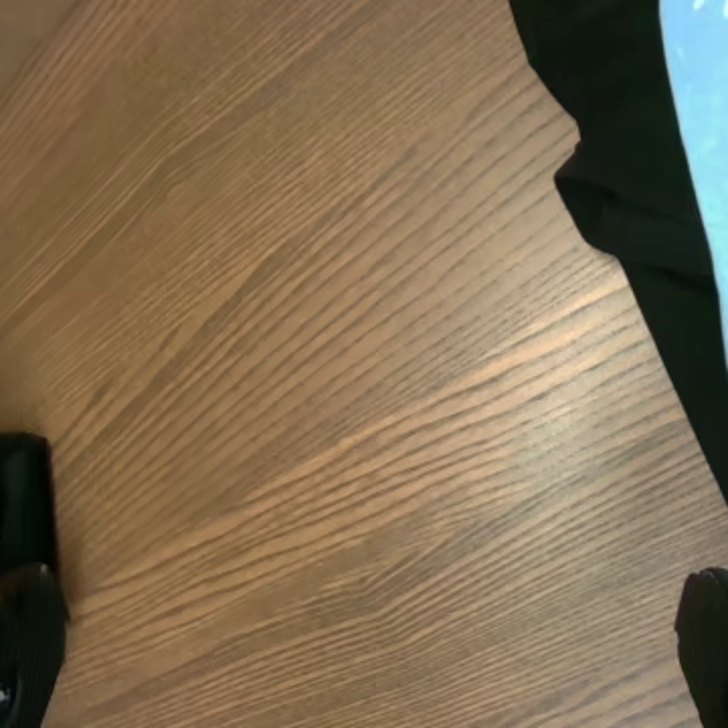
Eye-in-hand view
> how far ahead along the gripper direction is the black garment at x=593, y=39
roughly 26.6 cm
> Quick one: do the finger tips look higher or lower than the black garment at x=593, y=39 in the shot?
lower
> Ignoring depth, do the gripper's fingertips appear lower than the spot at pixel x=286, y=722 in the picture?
no
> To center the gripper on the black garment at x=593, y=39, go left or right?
right
